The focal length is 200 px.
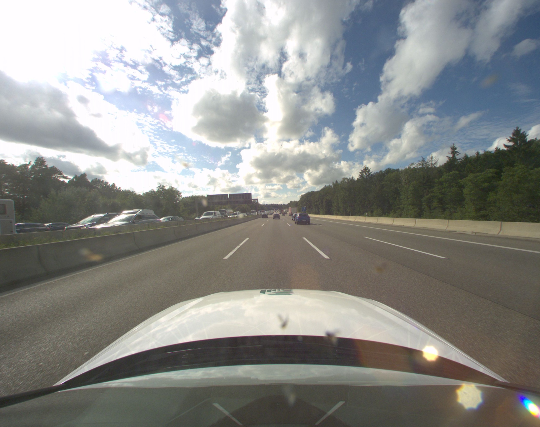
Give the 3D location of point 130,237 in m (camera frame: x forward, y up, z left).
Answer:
(8.63, -1.07, 6.11)

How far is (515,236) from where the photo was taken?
34.4ft

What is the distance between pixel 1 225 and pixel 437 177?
75.2m

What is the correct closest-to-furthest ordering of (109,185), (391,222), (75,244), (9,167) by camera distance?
(75,244) < (391,222) < (9,167) < (109,185)

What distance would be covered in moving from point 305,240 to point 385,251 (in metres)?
4.14

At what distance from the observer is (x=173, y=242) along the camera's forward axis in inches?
443

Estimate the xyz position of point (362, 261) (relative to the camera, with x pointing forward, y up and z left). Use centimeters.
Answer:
(632, -150, -277)

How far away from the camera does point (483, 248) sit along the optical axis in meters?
8.08

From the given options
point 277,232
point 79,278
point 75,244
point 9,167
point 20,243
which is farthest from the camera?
point 9,167

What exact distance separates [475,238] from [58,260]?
58.2 feet

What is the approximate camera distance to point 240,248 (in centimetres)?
897

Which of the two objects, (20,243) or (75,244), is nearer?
(20,243)

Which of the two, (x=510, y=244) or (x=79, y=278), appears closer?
(x=79, y=278)

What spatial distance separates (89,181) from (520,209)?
4146 inches

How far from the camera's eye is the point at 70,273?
538 cm

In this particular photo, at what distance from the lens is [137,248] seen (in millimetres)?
8755

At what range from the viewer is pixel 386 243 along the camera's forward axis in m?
9.67

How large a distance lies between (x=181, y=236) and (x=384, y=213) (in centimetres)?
7975

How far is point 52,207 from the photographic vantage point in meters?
30.9

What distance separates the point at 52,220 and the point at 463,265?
47.4 m

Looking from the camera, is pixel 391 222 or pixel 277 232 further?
pixel 391 222

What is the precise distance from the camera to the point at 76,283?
4610mm

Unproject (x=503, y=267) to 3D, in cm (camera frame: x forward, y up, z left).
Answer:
(534, -143, -608)
